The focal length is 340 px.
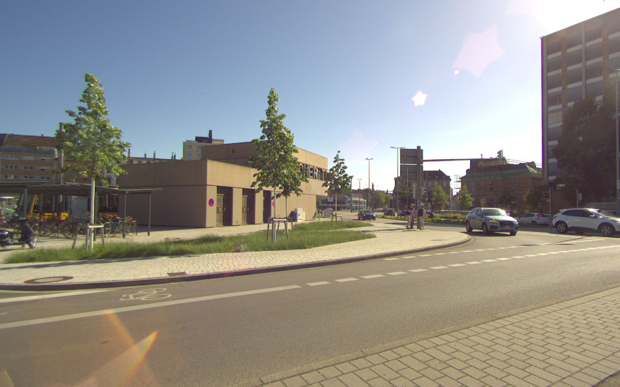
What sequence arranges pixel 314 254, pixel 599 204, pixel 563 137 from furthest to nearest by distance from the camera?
pixel 599 204, pixel 563 137, pixel 314 254

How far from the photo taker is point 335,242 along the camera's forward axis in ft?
44.7

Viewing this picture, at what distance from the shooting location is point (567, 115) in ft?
148

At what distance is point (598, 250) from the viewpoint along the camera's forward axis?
35.3ft

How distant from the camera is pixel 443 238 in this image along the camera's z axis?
580 inches

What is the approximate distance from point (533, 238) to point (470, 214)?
21.2ft

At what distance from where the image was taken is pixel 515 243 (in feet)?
42.9

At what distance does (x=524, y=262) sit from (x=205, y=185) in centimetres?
1961

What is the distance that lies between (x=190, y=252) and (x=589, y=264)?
35.9 ft

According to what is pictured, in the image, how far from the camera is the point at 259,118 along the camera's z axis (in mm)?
13772

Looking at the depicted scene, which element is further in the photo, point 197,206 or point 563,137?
point 563,137

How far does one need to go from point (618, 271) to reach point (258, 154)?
11.3 meters

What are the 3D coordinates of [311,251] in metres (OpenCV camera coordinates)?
(0.04, 1.73, 10.58)

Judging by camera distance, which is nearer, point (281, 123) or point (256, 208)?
point (281, 123)

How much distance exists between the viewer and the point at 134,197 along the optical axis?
2609 centimetres

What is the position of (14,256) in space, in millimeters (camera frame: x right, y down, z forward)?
(-8660, 1793, 9981)

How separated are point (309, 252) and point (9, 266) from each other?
765cm

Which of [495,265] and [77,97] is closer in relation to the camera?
[495,265]

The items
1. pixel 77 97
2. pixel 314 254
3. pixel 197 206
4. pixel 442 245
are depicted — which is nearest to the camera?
pixel 314 254

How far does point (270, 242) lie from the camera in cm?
1213

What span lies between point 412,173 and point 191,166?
16575mm

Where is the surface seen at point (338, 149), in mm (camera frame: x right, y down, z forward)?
(2210, -3268, 26481)

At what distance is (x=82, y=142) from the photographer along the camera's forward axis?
10817 millimetres
